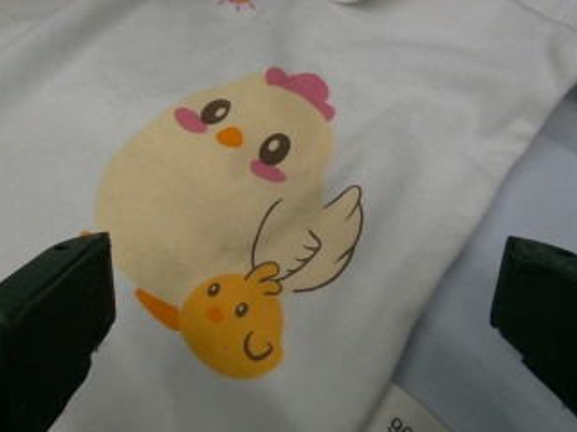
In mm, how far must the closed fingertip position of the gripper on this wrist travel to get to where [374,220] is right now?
30

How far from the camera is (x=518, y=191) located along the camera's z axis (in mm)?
135

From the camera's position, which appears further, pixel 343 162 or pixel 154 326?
pixel 343 162

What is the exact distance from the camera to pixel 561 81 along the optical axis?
135 mm

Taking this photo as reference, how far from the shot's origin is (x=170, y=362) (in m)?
0.106

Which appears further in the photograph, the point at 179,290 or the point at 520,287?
the point at 179,290

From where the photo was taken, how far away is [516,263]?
0.248ft

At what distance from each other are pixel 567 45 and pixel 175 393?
168 mm

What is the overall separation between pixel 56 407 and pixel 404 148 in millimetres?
126

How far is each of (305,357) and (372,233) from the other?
0.043 m

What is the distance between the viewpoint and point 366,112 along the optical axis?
0.493 ft

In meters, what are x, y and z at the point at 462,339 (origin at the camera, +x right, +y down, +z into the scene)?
(0.048, 0.034, 0.111)

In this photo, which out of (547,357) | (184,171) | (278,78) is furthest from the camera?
(278,78)

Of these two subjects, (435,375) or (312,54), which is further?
(312,54)

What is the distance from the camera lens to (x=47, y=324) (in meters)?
0.061

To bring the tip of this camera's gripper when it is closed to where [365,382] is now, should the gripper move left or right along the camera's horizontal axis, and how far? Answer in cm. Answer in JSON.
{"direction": "right", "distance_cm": 1.8}

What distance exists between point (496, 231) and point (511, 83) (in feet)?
0.182

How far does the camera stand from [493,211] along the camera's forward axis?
5.17 inches

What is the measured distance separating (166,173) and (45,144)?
2.03 inches

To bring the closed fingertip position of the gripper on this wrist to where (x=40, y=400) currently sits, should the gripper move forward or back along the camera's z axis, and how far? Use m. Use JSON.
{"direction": "back", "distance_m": 0.053}

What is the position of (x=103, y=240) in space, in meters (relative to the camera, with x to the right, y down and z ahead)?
(-0.038, 0.005, 0.079)

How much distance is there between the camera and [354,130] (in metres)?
0.146

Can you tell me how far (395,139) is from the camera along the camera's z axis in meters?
0.144

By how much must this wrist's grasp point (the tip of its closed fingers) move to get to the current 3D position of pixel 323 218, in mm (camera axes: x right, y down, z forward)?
(10, -6, 14)

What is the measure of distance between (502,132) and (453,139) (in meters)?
0.016

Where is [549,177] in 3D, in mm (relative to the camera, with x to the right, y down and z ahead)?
(88, -13, 139)

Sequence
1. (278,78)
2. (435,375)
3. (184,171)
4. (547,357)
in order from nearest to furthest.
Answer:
(547,357), (435,375), (184,171), (278,78)
